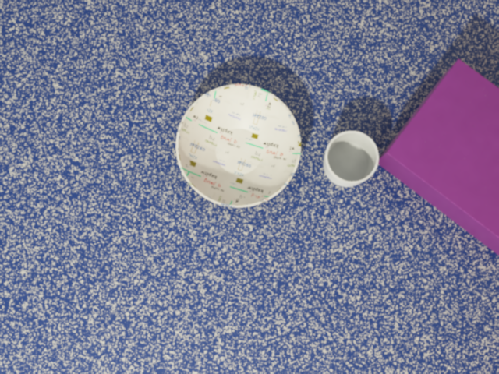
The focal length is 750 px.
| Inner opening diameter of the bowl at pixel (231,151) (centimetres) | 15.3 |
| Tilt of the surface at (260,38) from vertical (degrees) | 90 |
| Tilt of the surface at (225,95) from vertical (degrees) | 35 |
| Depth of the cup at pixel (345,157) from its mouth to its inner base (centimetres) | 5.2 |
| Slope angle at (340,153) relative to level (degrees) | 0 |
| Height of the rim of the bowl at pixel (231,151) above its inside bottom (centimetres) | 4.6 |
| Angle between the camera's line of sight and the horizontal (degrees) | 83 |
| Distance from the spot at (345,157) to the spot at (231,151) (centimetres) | 15.1 |
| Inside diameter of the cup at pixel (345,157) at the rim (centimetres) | 6.1 |
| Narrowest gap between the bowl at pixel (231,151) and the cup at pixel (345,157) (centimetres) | 3.1 |
